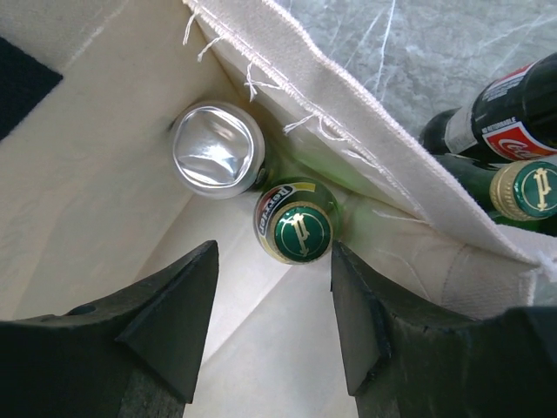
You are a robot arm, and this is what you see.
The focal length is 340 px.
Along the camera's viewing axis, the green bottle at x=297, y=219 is 14.9 centimetres out.
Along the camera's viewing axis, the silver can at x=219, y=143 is 18.8 centimetres out.
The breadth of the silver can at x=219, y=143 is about 5.1 centimetres.
